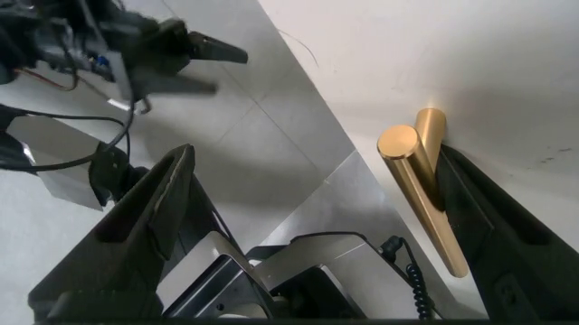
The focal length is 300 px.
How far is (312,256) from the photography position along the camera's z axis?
2.954 ft

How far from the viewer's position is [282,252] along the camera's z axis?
0.91 m
